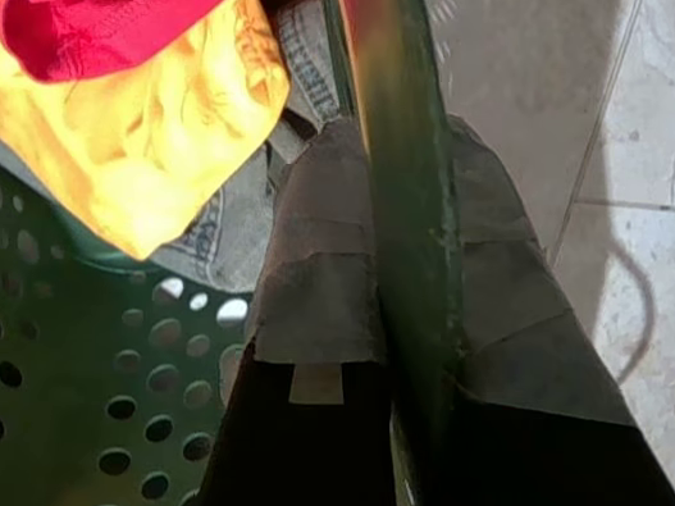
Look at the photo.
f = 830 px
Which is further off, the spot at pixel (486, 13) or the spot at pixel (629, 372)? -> the spot at pixel (629, 372)
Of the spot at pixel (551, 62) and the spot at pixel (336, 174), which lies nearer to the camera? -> the spot at pixel (336, 174)
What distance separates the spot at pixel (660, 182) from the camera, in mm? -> 515 mm
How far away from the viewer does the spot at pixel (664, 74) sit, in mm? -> 473 mm
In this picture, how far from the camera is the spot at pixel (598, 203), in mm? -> 520 mm
